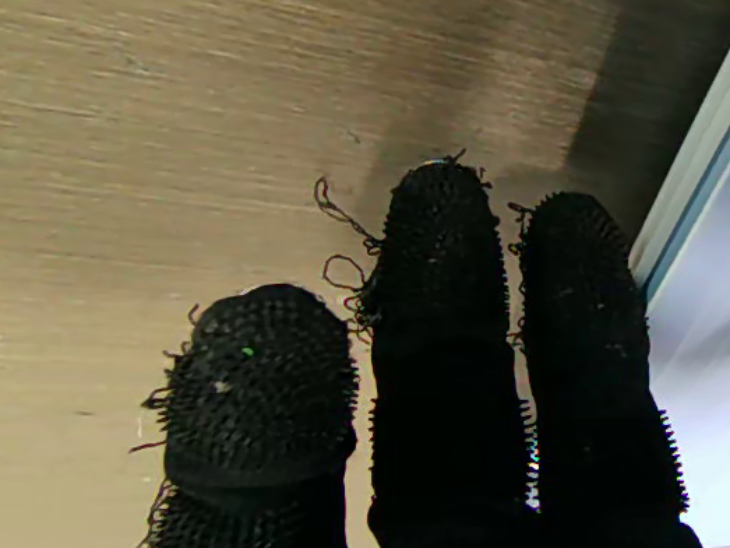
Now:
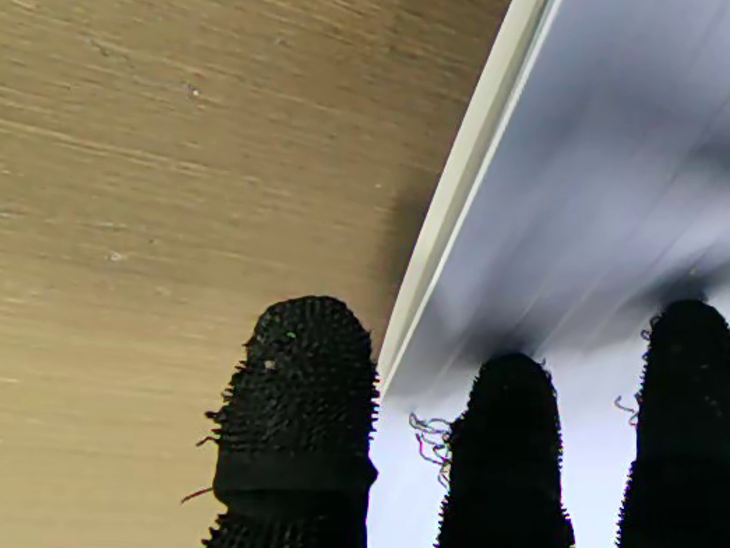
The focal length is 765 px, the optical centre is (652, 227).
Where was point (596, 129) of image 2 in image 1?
out of view
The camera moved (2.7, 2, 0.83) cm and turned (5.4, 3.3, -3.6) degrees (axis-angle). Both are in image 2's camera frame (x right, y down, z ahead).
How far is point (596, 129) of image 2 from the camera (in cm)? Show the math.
In image 1: out of view, so can't triangulate
Depth ≈ 10.9 cm
